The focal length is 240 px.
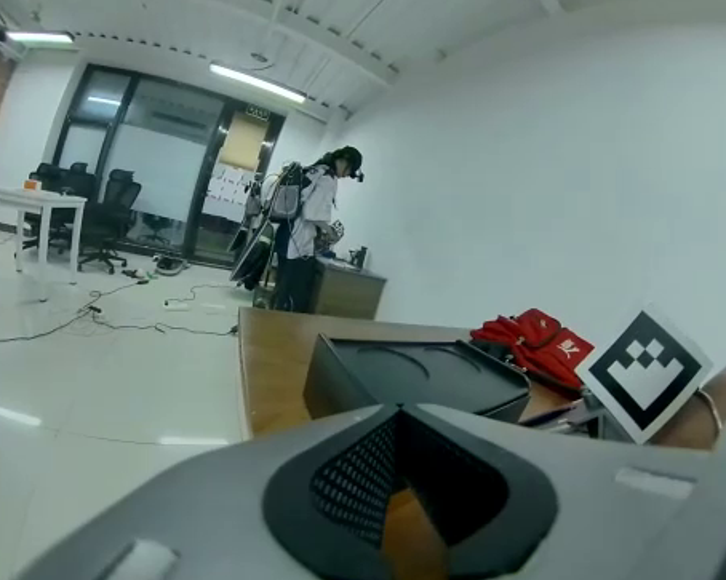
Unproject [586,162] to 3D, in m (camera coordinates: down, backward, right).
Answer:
(-0.543, -0.686, 0.908)

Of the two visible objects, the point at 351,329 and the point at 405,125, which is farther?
the point at 405,125

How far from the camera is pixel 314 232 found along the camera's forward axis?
1470mm

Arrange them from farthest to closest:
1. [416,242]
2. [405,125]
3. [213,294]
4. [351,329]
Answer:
[213,294], [405,125], [416,242], [351,329]

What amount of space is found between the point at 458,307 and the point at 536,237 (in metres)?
0.51

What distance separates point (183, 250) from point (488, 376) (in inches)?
160.27

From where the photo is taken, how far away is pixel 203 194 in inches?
120.06

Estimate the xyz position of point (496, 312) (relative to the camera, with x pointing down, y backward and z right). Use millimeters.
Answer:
(103, -995, 605)

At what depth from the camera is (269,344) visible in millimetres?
352

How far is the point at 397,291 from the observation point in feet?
5.23

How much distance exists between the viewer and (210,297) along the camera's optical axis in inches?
87.74

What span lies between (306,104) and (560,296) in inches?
151.96

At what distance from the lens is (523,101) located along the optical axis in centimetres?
92.5

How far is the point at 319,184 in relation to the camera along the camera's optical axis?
1398 millimetres

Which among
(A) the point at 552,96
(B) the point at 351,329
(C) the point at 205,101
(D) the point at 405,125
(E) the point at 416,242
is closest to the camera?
(B) the point at 351,329

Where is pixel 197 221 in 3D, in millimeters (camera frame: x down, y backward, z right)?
(-983, -3121, -2402)

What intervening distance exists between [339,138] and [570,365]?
11.624ft

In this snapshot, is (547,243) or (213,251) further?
(213,251)

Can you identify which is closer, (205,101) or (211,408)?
(211,408)

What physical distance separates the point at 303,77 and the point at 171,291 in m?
2.92

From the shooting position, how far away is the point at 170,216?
2.94 meters

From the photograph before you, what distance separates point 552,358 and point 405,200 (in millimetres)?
1437

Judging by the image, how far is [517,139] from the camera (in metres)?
0.96
